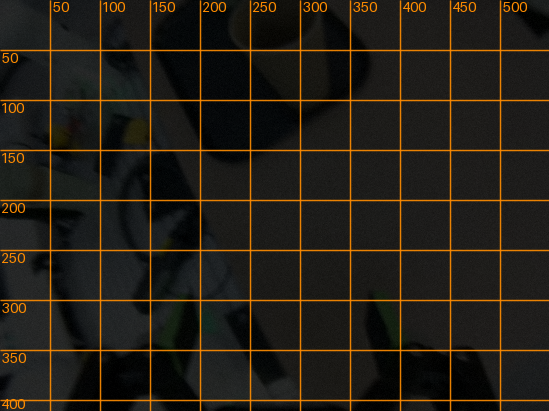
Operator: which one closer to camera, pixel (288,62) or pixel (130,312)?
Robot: pixel (288,62)
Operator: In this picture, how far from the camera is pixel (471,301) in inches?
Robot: 12.8
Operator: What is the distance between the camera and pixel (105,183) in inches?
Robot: 25.9
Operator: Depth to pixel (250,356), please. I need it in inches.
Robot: 20.8
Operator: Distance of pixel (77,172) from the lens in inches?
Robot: 27.2
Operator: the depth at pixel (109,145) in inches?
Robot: 25.3
